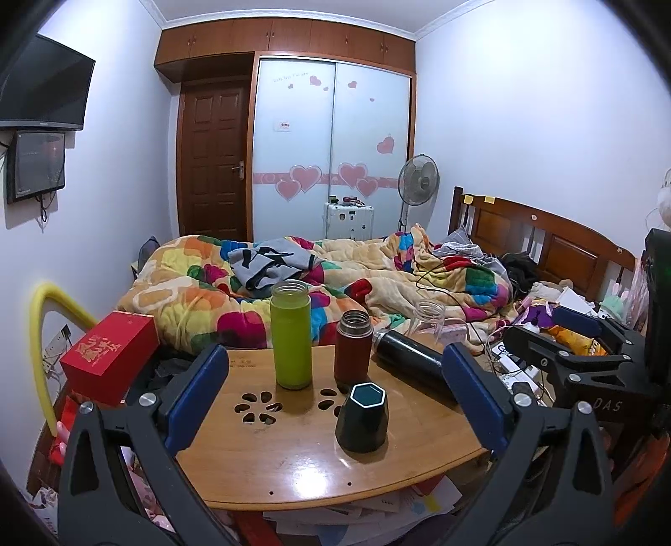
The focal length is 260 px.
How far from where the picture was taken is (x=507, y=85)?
1.027 m

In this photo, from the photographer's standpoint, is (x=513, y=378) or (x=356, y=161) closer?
(x=513, y=378)

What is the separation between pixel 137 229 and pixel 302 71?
79.31 inches

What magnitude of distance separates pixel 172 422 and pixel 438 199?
2264 millimetres

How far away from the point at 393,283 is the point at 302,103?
6.371 feet

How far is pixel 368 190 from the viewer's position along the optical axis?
237.5 cm

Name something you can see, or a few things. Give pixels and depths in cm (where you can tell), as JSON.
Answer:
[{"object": "red box", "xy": [110, 358]}, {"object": "colourful blanket", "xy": [335, 285]}, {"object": "small wooden table", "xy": [293, 466], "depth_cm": 26.4}, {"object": "green bottle", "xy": [291, 334], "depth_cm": 36.7}, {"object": "brown flask", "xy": [354, 346], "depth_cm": 39.1}, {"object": "dark green hexagonal cup", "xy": [362, 417], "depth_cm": 27.5}]

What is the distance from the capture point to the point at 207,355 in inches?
3.96

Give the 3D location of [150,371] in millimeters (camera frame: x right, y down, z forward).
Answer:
(-495, 266, 519)

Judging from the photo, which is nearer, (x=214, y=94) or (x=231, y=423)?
(x=231, y=423)

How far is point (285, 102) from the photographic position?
1.908m

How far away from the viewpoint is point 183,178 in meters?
2.410

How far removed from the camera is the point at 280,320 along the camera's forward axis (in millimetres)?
357

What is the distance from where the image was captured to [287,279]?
92.0cm

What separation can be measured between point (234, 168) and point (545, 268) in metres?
2.914

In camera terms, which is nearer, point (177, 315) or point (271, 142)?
point (177, 315)

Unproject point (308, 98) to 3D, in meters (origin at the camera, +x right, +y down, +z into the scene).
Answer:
(-0.250, -1.554, 1.932)

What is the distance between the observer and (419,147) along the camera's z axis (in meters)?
2.197
